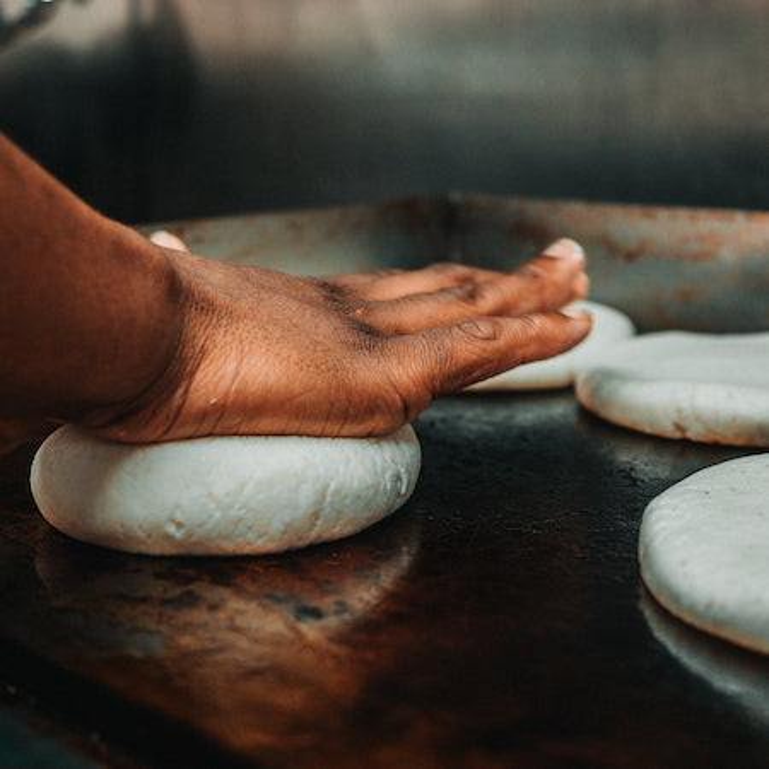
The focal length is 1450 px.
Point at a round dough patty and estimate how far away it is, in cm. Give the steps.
Pixel: (219, 491)
Edge pixels: (35, 494), (414, 484)
Span in pixels = √((414 - 35)² + (494 - 484)²) = 379 px
Real span ≈ 12.3 cm
Distance = focal length × real span / span in pixels = 1450 × 12.3 / 379 = 47.1 cm
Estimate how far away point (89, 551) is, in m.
0.476
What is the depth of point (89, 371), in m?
0.431
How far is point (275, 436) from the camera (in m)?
0.478
